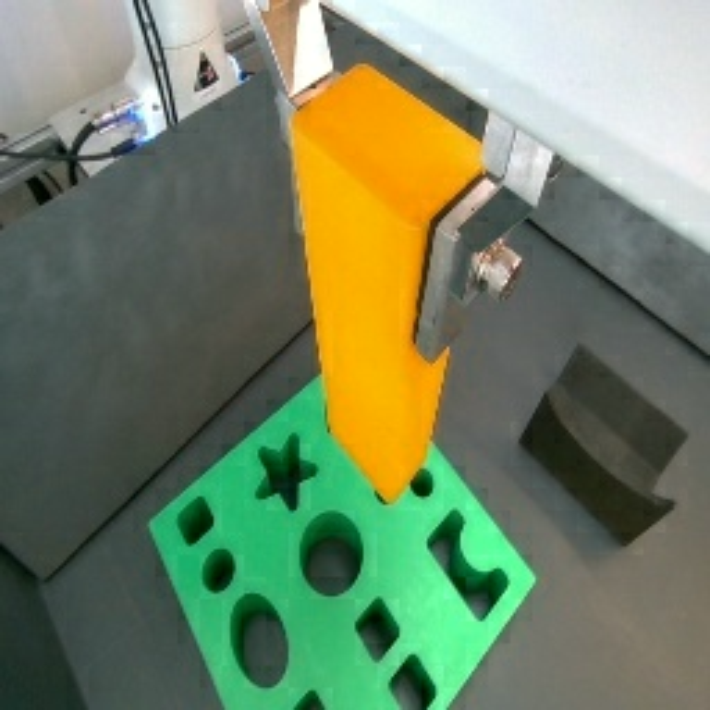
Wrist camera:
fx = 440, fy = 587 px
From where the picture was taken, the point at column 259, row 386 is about 0.479 metres away.
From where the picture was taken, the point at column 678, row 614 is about 0.379 metres away.
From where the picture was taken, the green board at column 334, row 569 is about 0.390 metres away.
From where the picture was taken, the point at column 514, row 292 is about 0.545 metres away.
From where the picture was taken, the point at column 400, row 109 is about 0.129 metres away.
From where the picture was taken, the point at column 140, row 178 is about 0.393 metres away.
